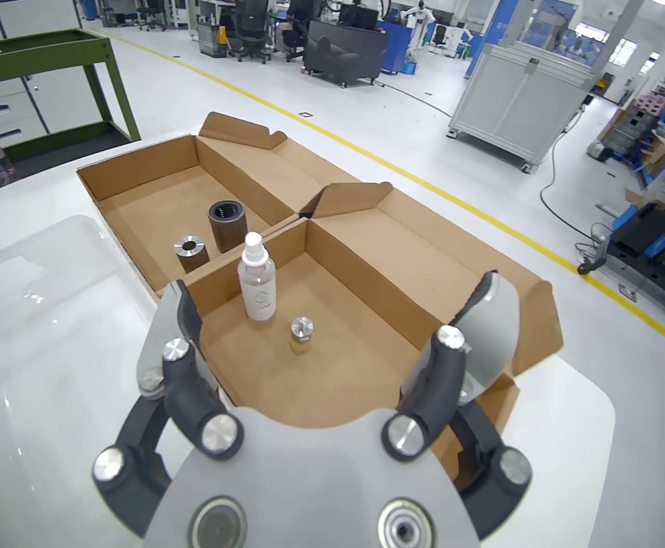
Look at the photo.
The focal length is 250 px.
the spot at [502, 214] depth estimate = 1.78 meters
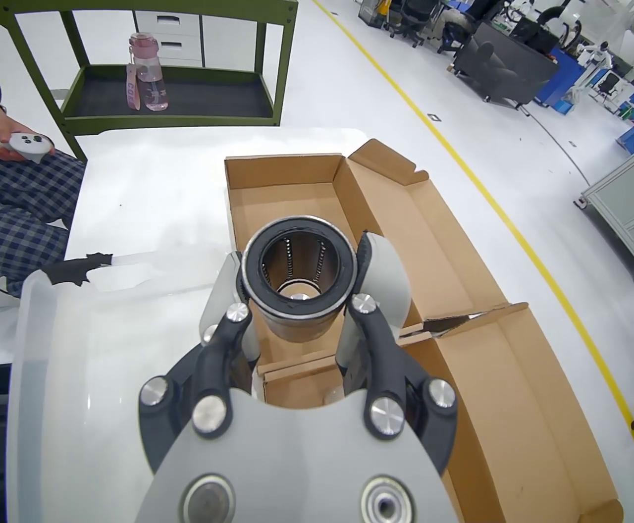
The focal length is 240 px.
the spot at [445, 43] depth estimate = 3.40 meters
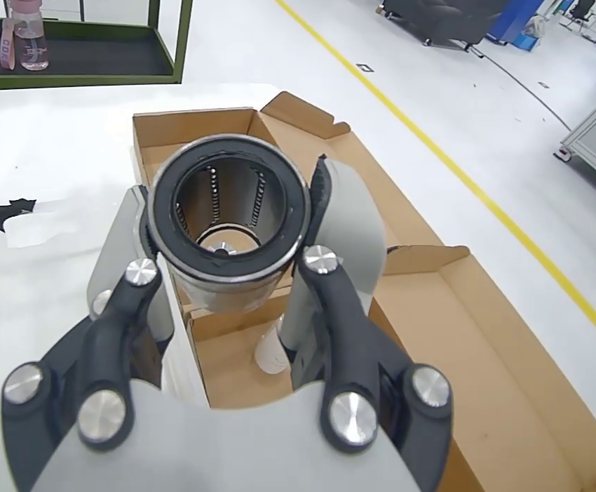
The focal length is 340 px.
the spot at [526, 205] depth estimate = 2.09 meters
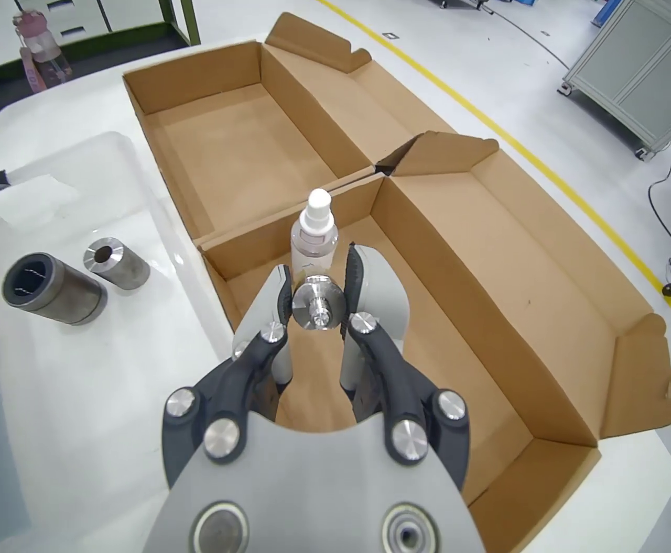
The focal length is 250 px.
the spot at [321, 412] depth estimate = 0.24 meters
